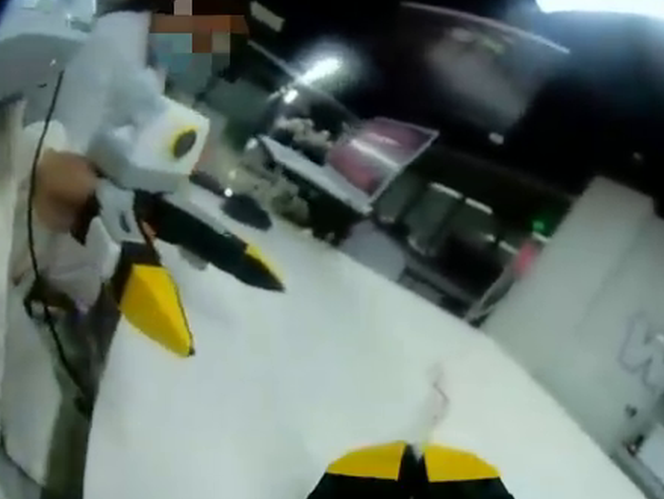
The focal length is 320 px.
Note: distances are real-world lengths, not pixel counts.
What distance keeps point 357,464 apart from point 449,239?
403.0 cm

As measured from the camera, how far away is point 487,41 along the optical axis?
2.108ft

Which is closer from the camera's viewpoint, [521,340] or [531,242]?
[521,340]

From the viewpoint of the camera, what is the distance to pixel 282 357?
0.888 ft

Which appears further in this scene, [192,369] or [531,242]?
[531,242]

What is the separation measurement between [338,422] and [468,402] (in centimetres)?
28.8

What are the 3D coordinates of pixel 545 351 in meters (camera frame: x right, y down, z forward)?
(1.851, 0.873, 2.254)

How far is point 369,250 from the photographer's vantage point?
8.776 feet

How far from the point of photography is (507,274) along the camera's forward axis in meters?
2.755

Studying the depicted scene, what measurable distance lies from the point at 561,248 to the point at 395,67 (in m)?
2.694

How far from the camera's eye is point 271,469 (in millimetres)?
154

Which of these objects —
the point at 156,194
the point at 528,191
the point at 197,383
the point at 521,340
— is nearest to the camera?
the point at 197,383

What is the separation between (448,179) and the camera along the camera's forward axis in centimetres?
421.3

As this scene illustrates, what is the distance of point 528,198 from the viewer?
3.284 m

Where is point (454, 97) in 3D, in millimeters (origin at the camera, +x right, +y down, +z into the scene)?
(270, -376, 669)

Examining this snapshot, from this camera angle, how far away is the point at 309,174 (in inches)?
26.75

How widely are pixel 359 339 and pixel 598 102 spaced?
300.4 centimetres

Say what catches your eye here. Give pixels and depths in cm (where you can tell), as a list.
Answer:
- white coat (94, 86)
- desk (292, 390): 23.7 cm
